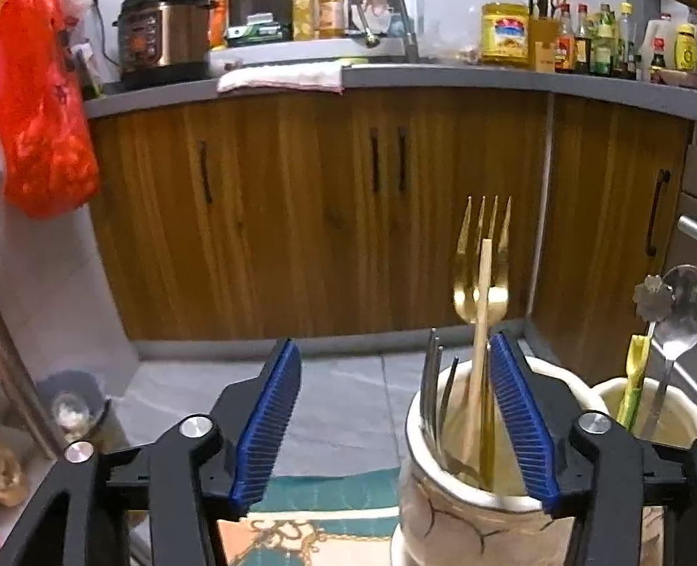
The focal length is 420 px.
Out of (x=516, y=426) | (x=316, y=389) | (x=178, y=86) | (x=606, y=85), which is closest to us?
(x=516, y=426)

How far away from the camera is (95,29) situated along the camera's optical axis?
859 millimetres

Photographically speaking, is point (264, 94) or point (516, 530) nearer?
point (516, 530)

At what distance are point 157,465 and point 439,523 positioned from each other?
4.85 inches

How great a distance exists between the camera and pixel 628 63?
88.9 centimetres

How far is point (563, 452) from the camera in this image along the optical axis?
0.237ft

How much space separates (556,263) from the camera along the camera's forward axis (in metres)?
0.97

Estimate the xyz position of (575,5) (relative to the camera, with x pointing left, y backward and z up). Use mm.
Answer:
(-684, -951, 848)

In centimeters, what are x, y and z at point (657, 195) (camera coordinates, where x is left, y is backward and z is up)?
(-49.4, -53.5, 13.2)

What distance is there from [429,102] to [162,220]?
0.72 metres

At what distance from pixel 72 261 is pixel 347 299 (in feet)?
2.43

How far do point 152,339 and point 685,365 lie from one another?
1.32 m

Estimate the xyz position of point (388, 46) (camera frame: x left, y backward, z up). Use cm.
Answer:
(-11.7, -124.0, 78.3)

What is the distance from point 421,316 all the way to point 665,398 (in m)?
0.98

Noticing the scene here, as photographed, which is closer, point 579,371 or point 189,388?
point 579,371

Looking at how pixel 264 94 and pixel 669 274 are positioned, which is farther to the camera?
pixel 264 94

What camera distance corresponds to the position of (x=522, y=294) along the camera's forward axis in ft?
3.76

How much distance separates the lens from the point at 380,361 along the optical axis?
4.014 feet

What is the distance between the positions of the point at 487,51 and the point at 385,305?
87.5cm

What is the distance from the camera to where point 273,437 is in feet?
0.31

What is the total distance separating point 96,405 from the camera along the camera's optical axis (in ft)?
2.26

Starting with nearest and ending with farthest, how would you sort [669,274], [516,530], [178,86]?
[516,530] < [669,274] < [178,86]

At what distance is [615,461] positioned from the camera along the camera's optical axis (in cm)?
6.3
